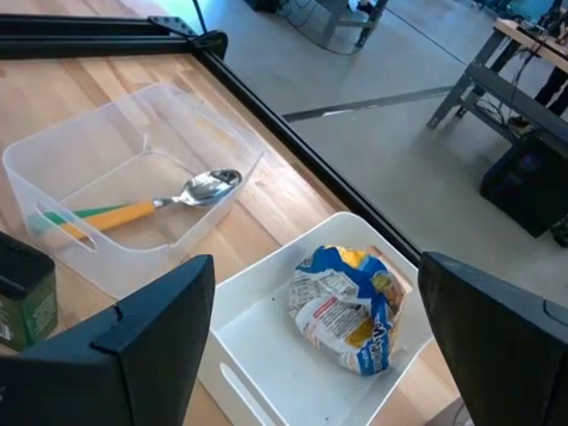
What planar move lines the claw up with the white container seen at (273, 382), no forward motion (mm)?
Left by 24 mm, down by 192 mm

quick check: the food packet seen at (345, 289) left or right of the tool tip
Right

How far does the TCP still need to travel forward to reach the level of the food packet seen at (345, 289) (mm)?
Approximately 169 mm

If we only count the gripper's forward direction, how far is the white container seen at (273, 382) from the fingertips (mm)?
Approximately 155 mm

